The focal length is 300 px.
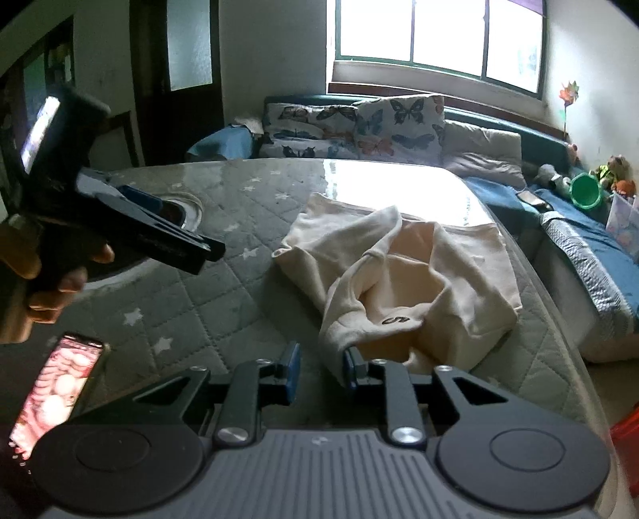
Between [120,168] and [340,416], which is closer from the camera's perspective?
[340,416]

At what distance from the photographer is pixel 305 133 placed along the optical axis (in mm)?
1675

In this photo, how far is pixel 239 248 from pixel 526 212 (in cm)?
150.0

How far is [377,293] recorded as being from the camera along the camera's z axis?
21.1cm

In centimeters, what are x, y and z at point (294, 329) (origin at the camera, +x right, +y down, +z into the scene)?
(-2.1, 4.5, 25.7)

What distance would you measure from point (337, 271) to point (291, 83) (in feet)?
6.571

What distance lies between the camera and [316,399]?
0.670 ft

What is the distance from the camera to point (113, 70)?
5.446ft

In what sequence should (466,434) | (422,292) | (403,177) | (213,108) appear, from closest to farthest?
(466,434) < (422,292) < (403,177) < (213,108)

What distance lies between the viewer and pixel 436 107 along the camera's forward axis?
5.055ft

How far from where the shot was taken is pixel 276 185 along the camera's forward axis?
1.696 ft

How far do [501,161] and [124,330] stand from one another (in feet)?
6.780

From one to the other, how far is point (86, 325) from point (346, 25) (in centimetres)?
288.5

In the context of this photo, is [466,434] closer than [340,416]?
Yes

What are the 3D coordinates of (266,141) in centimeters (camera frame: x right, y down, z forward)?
(-32.0, -83.2, 166.5)

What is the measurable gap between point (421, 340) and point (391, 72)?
8.700ft

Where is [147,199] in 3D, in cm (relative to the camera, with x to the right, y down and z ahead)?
(-17.9, -8.2, 26.8)

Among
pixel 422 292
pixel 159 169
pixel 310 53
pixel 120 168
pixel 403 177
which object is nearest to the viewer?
pixel 422 292

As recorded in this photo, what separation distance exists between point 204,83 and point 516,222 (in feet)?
8.768

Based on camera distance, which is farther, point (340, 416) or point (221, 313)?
point (221, 313)

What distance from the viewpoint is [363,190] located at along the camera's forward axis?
49.7 centimetres

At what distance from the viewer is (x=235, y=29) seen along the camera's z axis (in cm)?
149.9

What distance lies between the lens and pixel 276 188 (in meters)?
0.504
